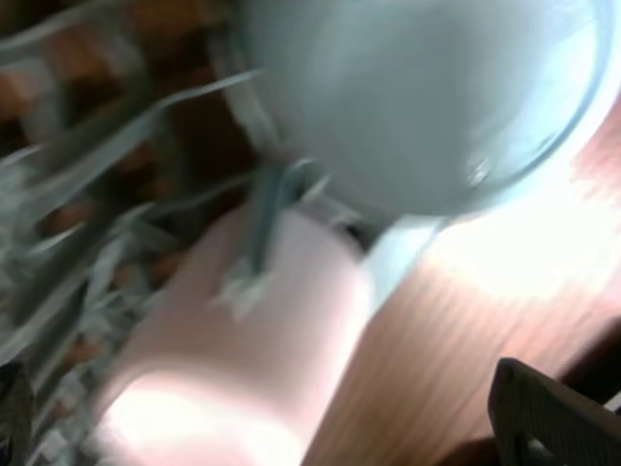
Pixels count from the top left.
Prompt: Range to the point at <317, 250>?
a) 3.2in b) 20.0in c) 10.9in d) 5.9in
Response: d

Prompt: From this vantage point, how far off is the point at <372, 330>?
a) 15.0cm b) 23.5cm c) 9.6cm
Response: b

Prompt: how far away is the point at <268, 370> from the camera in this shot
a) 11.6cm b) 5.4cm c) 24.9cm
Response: a

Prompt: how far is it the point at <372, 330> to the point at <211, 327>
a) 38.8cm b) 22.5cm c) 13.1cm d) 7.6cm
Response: c

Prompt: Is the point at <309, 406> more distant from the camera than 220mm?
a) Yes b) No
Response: b

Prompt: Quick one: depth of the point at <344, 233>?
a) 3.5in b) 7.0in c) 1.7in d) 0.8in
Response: b

